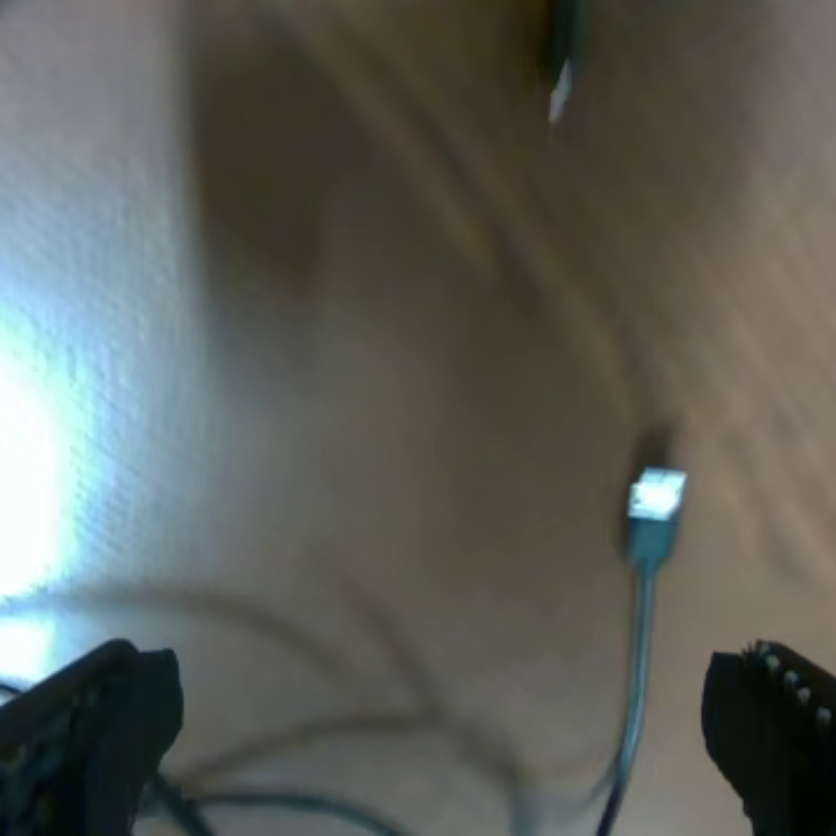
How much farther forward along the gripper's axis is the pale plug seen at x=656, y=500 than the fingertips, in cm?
about 11.8 centimeters
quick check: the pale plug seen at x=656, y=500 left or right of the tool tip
right
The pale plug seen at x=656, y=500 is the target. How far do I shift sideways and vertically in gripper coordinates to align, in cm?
right 6.2 centimeters, down 4.7 centimeters
